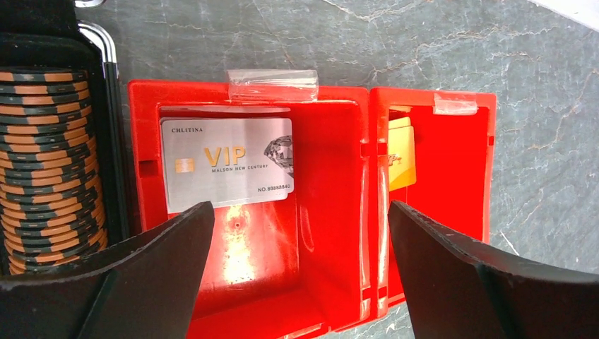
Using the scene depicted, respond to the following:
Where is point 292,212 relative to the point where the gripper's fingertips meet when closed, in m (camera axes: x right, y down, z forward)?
(-0.007, 0.015, 0.092)

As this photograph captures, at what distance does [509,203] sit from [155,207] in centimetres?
43.0

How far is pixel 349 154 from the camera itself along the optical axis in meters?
0.181

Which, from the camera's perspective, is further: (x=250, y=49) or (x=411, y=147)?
(x=411, y=147)

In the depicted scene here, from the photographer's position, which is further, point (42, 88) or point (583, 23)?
point (583, 23)

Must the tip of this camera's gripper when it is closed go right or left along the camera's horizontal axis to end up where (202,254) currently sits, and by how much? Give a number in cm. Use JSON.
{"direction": "left", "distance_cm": 4.2}

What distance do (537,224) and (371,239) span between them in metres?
0.403

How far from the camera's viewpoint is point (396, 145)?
265 millimetres

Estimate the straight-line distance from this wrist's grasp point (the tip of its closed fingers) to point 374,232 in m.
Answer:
0.056

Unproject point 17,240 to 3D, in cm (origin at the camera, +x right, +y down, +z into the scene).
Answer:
(-12.7, 3.1, 13.4)

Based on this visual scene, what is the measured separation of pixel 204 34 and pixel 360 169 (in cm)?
13.4

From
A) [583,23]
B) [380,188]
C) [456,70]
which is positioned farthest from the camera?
[583,23]

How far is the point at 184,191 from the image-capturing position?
187mm

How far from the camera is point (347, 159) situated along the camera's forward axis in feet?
0.601

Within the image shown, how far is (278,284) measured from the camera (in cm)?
24.1

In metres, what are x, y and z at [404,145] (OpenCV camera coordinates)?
(0.088, -0.022, 0.271)

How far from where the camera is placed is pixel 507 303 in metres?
0.063

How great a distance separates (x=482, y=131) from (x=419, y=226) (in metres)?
0.170

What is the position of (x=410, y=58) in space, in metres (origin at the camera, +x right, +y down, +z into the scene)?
(0.099, -0.106, 0.287)

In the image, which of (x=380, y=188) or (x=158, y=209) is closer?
(x=158, y=209)

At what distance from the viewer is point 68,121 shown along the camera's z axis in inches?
5.42

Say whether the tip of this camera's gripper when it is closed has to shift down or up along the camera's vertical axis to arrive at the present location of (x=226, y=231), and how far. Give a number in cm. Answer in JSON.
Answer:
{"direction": "down", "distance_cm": 2.4}

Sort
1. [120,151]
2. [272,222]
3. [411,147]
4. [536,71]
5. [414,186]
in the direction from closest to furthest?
1. [120,151]
2. [272,222]
3. [411,147]
4. [414,186]
5. [536,71]

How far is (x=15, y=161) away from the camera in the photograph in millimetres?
129

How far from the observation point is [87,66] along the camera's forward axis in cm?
15.0

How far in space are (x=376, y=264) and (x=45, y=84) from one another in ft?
0.619

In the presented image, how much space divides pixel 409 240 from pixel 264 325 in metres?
0.138
